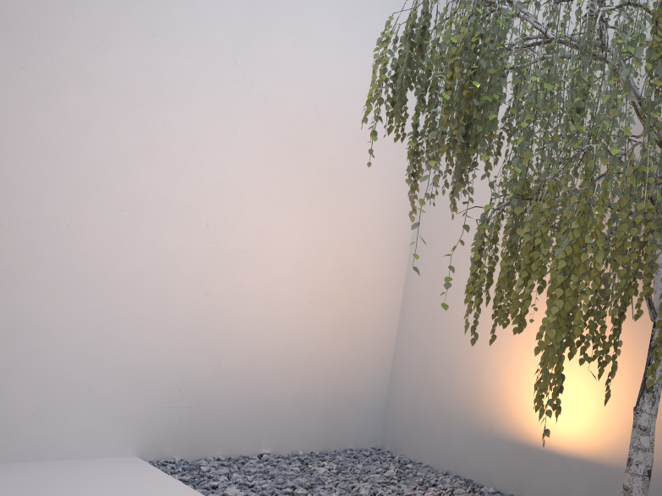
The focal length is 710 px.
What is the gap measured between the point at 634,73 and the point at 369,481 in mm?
2738

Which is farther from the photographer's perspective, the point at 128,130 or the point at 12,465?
the point at 128,130

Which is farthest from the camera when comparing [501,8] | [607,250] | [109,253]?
[109,253]

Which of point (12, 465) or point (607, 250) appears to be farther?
point (12, 465)

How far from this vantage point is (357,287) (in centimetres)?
465

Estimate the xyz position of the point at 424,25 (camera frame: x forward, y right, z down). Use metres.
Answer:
(2.37, 0.29, -0.72)

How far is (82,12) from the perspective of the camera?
3.86 meters

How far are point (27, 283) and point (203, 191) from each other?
2.93ft

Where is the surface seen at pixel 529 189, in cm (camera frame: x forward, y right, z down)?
(218, 60, -19)

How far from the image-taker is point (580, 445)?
3.38 meters

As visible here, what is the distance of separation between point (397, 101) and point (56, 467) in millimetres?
2402

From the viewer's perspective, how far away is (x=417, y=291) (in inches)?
186

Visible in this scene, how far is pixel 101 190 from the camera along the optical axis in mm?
3912

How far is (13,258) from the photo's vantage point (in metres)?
3.74

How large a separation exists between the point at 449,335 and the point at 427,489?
3.29 ft

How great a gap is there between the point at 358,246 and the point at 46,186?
165 centimetres

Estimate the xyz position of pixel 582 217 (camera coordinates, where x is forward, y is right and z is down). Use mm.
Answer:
(1666, 596, -80)

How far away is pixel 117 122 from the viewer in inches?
155

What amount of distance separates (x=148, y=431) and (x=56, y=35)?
75.9 inches

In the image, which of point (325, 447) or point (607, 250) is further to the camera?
point (325, 447)

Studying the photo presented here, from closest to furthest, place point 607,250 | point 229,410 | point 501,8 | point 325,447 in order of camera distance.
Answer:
point 607,250, point 501,8, point 229,410, point 325,447

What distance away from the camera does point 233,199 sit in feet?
13.9

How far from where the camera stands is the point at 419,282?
15.4 feet
